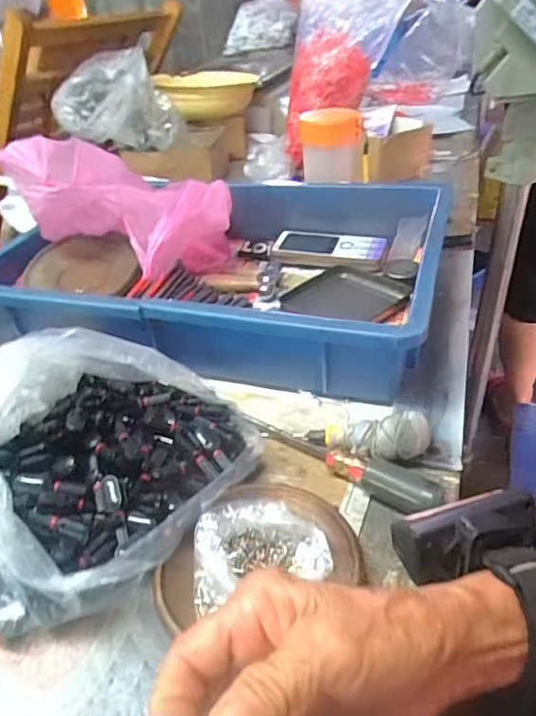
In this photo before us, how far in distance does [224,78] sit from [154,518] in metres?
0.963

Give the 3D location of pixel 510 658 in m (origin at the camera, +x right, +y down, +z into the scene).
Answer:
(0.099, 0.123, 0.222)

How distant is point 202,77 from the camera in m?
1.041

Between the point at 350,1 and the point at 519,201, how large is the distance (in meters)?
0.367

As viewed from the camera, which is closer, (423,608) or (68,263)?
(423,608)

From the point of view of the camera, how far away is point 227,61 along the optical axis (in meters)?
1.468

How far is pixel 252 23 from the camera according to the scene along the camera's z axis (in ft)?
4.639

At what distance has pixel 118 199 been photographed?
19.53 inches

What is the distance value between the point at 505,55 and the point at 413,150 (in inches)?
7.41

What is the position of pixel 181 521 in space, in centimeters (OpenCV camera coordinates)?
(-5.2, 9.8, 32.4)

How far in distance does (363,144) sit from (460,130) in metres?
0.476

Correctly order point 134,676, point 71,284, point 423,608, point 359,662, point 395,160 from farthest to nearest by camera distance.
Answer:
point 395,160
point 71,284
point 134,676
point 423,608
point 359,662

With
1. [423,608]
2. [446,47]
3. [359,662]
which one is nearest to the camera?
[359,662]

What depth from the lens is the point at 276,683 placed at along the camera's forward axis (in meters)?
0.190

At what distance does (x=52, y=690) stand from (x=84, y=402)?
0.581 feet

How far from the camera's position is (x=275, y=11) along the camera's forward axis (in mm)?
1418

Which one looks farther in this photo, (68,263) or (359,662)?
(68,263)

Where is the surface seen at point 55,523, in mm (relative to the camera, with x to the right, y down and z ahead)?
(-125, 98, 317)

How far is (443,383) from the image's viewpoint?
439 mm

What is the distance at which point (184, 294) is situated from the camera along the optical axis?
53.9cm

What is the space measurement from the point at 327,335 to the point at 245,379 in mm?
103

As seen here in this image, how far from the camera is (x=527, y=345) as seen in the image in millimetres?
1111

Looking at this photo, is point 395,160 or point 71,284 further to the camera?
point 395,160
